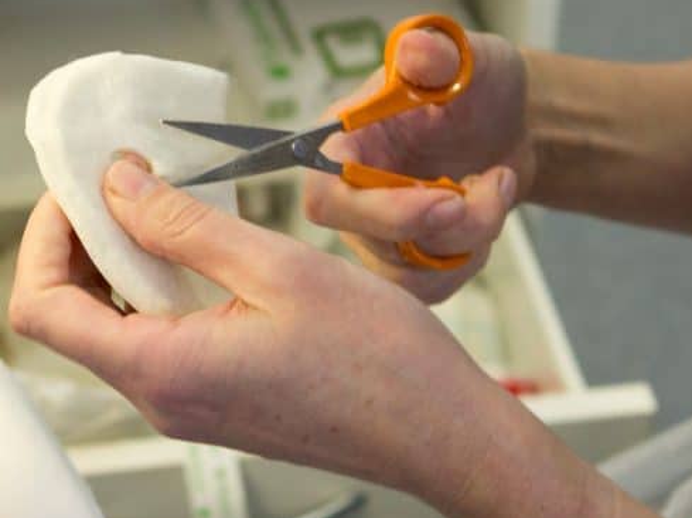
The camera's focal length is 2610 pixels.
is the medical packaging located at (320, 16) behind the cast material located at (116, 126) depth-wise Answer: Yep
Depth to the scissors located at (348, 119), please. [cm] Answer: 97.5 centimetres
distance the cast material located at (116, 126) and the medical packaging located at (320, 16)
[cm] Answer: 64.6 centimetres
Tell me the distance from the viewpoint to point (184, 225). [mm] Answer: 870 millimetres
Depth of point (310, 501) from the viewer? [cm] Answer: 130.3 centimetres
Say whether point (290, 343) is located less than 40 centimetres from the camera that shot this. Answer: Nope
